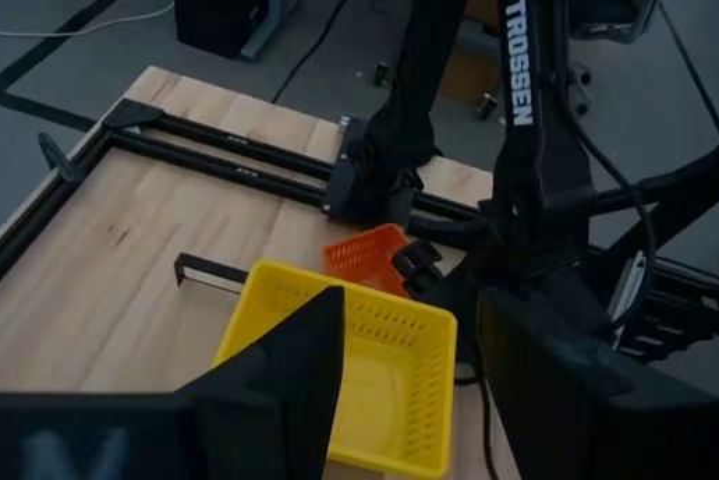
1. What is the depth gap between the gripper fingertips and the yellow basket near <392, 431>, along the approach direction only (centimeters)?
15.5 cm
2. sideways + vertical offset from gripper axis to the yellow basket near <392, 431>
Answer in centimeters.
0.1 cm left; 18.5 cm down
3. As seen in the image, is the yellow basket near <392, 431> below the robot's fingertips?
yes
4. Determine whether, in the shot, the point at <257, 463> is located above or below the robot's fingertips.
below
